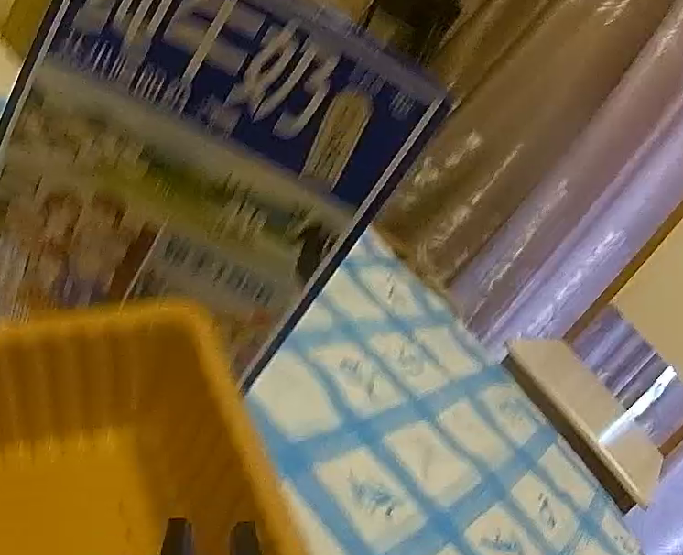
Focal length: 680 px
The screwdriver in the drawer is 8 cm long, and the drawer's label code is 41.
Question: What distance is there between the point at (544, 322) and the spot @ (666, 339) in metres? Just the number.
Answer: 0.330

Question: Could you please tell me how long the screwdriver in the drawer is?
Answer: The screwdriver in the drawer is 8 cm long.

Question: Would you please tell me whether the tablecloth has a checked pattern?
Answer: Yes, it does.

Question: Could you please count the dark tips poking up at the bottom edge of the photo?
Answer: There are two dark tips at the bottom edge.

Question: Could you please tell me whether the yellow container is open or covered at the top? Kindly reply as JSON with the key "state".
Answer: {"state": "open"}

